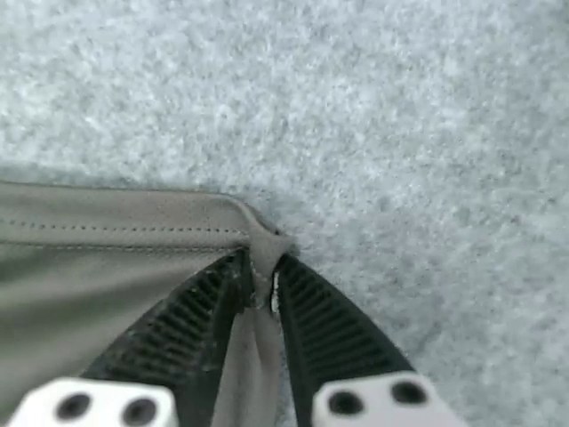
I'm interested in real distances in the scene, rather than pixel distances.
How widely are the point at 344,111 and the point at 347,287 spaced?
0.052 meters

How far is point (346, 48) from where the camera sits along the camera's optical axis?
109 millimetres

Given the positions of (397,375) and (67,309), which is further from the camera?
(67,309)

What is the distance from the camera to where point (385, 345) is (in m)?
0.090

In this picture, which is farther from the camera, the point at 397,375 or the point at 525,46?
the point at 525,46

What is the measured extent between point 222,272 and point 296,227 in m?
0.025

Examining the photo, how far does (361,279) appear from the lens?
0.402 ft

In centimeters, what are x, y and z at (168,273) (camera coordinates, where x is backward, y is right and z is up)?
(-11.9, -3.3, -2.0)

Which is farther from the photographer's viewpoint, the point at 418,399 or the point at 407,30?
the point at 407,30

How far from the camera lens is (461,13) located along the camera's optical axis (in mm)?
108

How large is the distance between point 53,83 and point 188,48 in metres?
0.038

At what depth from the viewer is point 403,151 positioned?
0.115 meters

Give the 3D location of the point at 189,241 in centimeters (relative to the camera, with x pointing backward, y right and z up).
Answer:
(-11.7, -2.6, -1.0)

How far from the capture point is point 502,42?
0.358 feet

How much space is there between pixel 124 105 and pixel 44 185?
32 mm

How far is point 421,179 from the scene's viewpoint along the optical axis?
11.6 centimetres

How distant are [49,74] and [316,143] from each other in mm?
75

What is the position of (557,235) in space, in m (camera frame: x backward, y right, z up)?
(-0.119, 0.082, -0.008)

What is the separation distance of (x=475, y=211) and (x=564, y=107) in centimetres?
3.7

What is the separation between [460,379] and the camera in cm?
13.0

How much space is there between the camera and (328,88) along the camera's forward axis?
111mm
